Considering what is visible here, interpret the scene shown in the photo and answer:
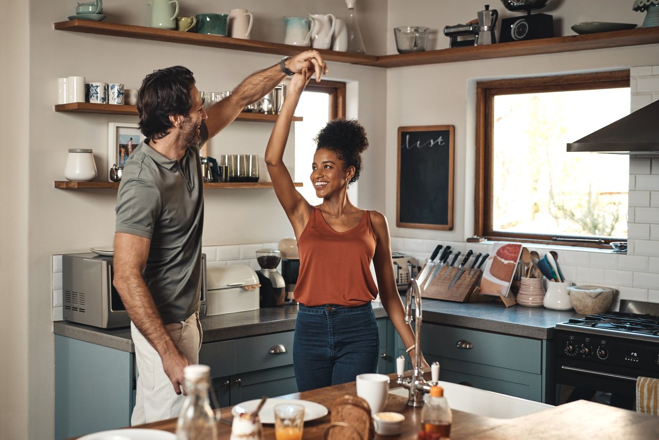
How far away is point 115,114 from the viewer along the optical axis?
3.80 meters

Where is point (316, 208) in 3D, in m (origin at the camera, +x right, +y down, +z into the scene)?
(-0.05, -0.04, 2.95)

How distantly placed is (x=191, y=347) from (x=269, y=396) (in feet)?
3.72

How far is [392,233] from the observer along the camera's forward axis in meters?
5.14

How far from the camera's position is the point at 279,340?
3668 mm

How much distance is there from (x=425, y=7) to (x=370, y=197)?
4.21 feet

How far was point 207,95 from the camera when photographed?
3967 millimetres

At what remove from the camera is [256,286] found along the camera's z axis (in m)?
3.91

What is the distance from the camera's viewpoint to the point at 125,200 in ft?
7.73

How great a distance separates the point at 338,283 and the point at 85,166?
4.93ft

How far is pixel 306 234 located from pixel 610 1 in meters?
2.40

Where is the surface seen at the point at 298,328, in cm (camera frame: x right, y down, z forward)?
(-11, 40, 279)

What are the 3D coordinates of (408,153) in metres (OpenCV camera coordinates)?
(0.52, -0.44, 5.04)

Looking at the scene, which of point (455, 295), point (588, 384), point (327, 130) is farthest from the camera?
point (455, 295)

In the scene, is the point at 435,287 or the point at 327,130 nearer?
the point at 327,130

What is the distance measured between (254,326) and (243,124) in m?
1.32

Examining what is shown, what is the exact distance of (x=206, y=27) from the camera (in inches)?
159

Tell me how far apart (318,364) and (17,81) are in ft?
6.66

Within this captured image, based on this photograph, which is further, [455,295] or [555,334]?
[455,295]

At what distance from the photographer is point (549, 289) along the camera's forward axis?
13.8 ft

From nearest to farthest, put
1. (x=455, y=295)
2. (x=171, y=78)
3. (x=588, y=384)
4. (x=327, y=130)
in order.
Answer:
1. (x=171, y=78)
2. (x=327, y=130)
3. (x=588, y=384)
4. (x=455, y=295)

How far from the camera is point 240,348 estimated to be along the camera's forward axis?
11.5 ft
